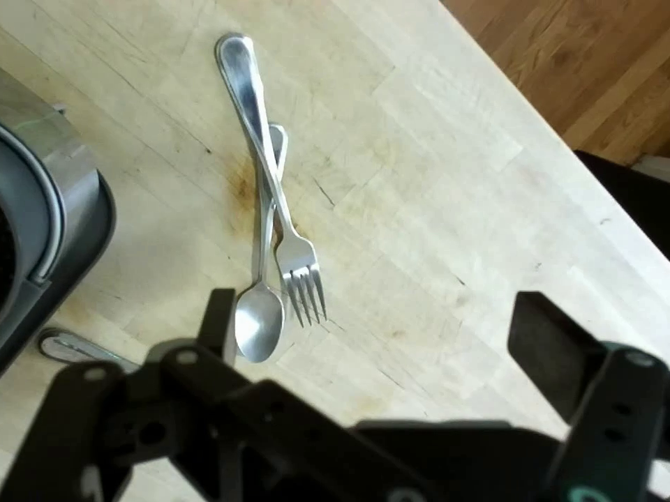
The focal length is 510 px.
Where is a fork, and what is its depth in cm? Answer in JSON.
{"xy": [234, 53], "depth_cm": 30.8}
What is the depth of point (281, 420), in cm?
8.7
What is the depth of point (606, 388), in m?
0.097
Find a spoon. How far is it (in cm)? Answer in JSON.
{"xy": [259, 305], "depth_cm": 36.4}
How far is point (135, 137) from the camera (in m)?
0.322
